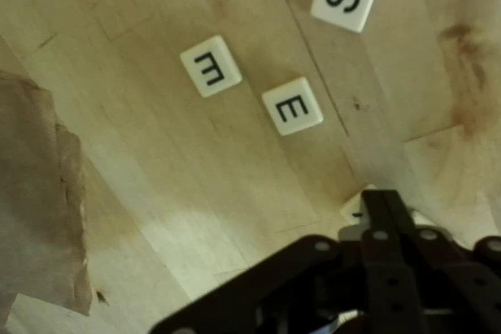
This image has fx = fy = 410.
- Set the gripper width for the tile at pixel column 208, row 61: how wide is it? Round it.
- It's about 2cm across.
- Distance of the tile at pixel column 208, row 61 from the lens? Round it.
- Roughly 16cm from the viewpoint.
